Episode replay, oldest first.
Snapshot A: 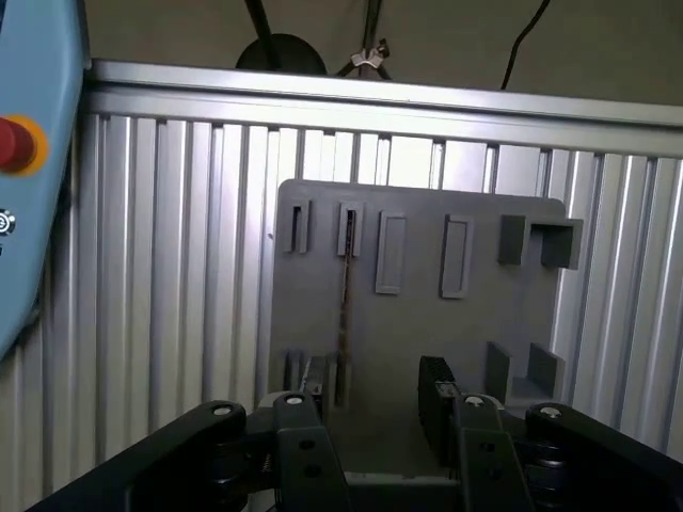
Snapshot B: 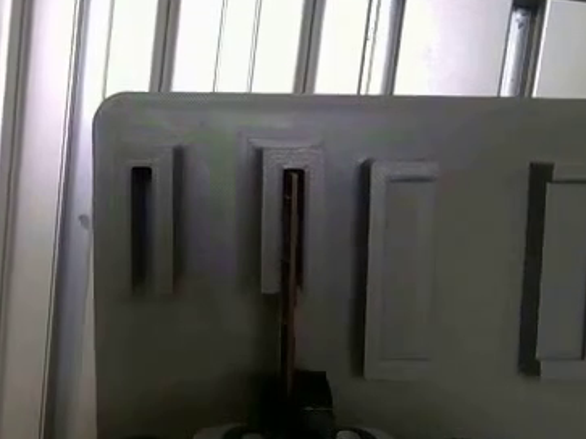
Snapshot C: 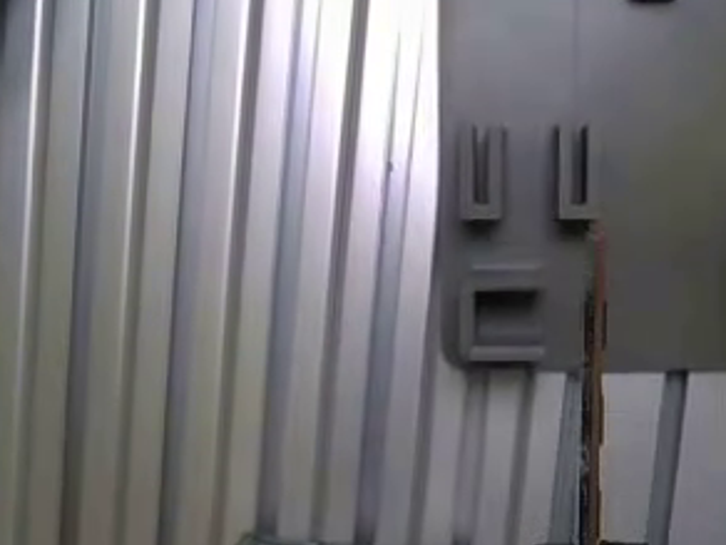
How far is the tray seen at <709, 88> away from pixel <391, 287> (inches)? 5.7 inches.
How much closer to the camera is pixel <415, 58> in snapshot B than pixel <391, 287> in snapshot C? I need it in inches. 8.2 inches.
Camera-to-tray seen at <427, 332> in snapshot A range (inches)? 12.1 inches.
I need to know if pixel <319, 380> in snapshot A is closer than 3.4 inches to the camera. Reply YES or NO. NO.
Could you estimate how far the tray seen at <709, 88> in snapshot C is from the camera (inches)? 14.2 inches.
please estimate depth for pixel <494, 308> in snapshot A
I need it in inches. 12.1 inches.
